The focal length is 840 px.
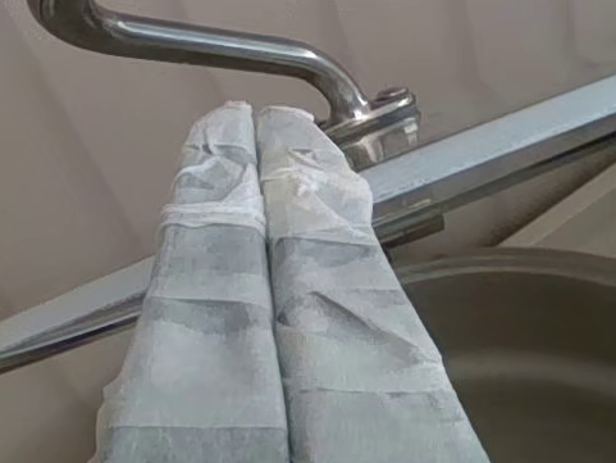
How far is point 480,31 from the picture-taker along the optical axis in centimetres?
50.7

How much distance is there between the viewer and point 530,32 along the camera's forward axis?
0.529 meters

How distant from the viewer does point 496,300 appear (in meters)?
0.462

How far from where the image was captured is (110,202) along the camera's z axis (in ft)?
1.401

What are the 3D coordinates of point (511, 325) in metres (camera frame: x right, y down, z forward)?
(0.106, 0.049, 0.469)

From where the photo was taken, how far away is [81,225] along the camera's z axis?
1.388 feet

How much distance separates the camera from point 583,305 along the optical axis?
1.464 ft

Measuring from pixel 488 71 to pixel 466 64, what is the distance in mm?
20

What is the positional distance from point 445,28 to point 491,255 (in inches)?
5.31

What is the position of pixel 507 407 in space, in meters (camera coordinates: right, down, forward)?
(0.106, 0.095, 0.483)

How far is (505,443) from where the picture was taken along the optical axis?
47.4cm

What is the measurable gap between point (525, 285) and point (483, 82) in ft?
0.473

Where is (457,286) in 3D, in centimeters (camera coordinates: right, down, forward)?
(7.7, 2.8, 46.0)

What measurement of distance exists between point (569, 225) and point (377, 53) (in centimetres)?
18.8

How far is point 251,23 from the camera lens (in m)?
0.421

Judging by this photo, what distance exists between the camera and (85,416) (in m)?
0.482
